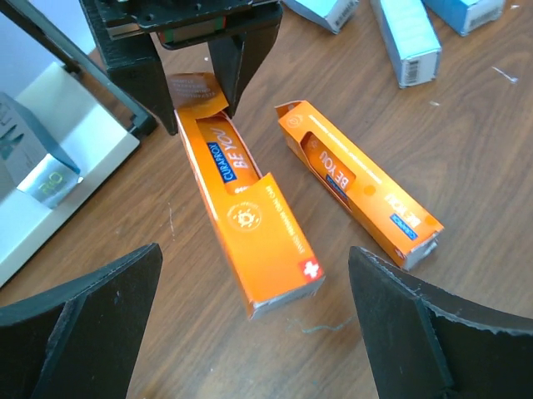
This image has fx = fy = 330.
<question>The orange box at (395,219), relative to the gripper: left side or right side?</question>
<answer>Right.</answer>
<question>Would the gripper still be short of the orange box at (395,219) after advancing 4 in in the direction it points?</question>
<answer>No.</answer>
